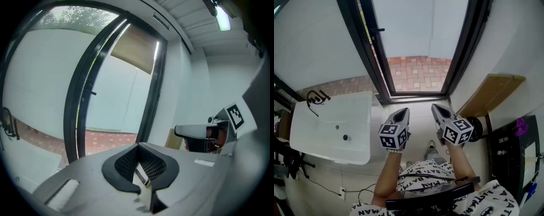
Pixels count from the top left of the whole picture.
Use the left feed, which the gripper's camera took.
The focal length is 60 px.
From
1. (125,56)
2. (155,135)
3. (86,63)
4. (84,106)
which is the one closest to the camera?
(86,63)

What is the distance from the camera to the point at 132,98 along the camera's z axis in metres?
0.754

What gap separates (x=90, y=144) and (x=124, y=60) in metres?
1.871

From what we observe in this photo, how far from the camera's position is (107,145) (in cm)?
146.1

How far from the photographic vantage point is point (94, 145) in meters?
1.272

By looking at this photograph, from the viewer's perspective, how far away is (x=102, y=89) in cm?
59.1

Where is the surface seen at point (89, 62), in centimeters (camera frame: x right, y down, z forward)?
(-40.4, -40.0, 41.1)

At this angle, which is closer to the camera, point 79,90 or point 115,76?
point 79,90

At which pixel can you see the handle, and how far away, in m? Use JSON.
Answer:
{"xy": [92, 92], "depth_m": 0.538}

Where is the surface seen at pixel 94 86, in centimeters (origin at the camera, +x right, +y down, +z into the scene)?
(-40.8, -21.5, 54.8)

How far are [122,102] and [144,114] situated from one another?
13.09 inches

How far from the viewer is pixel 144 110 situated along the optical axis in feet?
2.762

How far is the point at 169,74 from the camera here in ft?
2.592

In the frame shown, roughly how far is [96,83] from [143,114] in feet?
2.143

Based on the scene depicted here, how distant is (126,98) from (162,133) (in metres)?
0.598

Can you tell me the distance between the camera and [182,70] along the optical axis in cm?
67.9

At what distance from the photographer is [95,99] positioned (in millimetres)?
572

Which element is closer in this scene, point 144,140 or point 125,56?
point 125,56
